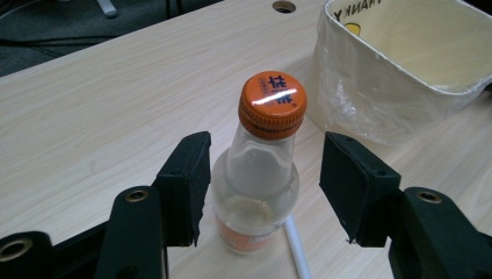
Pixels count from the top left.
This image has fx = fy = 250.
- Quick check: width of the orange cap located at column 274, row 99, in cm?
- 2.6 cm wide.
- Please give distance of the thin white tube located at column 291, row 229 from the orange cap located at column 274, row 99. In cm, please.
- Approximately 21.0 cm.
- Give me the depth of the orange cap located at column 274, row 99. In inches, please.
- Looks like 3.9 in.
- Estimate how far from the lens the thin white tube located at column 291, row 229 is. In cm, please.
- 27.1 cm or so.
